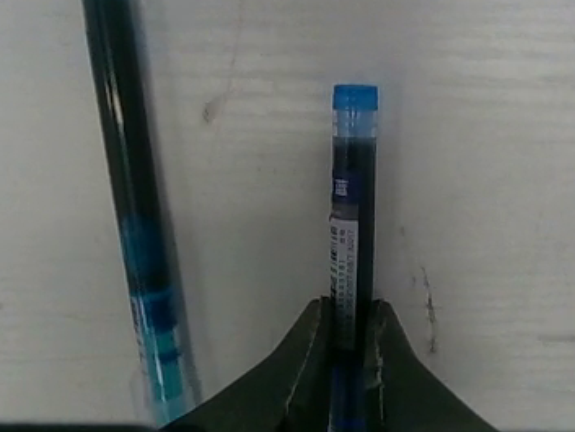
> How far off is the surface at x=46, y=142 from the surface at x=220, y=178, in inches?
1.5 inches
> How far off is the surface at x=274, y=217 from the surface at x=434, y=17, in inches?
2.2 inches
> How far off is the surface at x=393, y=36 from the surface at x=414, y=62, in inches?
0.3 inches
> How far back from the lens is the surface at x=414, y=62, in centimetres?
13.7 centimetres
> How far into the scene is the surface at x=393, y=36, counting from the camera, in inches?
5.4 inches
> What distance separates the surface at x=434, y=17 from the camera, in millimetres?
134 millimetres
